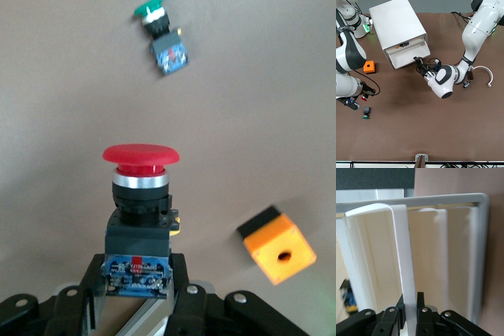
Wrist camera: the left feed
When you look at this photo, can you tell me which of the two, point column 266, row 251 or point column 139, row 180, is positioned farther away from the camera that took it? point column 266, row 251
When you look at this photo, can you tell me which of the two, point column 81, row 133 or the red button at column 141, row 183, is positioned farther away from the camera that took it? point column 81, row 133
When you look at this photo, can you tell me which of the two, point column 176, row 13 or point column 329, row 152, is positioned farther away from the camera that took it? point column 329, row 152
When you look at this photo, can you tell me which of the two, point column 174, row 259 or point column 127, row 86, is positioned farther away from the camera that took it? point column 127, row 86
